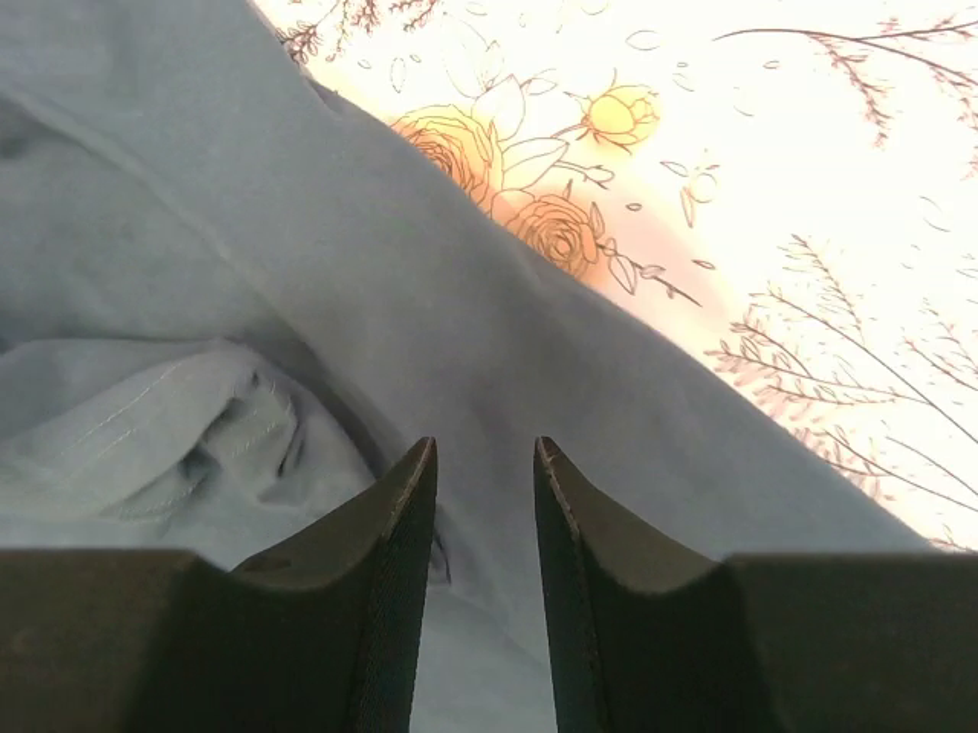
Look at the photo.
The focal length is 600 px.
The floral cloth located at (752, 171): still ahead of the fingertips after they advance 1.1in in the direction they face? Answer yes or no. yes
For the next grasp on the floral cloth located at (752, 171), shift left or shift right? Confirmed: right.
